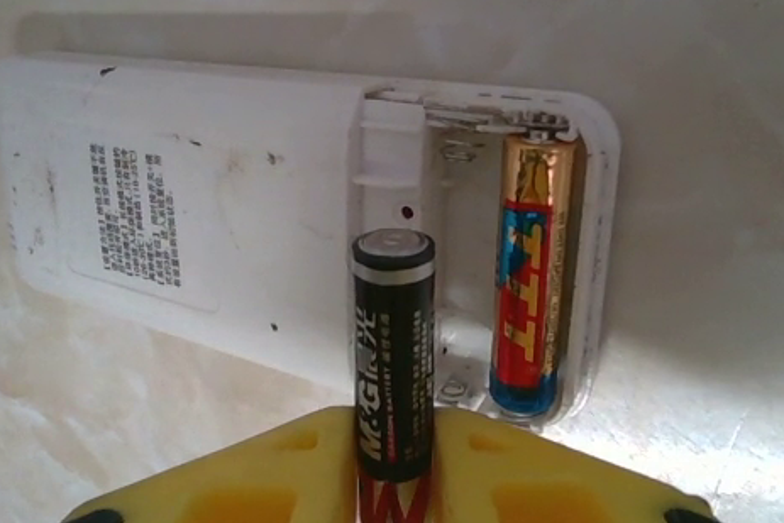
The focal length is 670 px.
Prompt: Sliding the remote at column 188, row 219 straight sideways in the image until it meets the battery at column 392, row 352, which direction would it travel: left or right?
Response: Right.

Prompt: In the camera image, the remote at column 188, row 219 is absent from which side of the battery at column 392, row 352: left or right?
Response: Right.

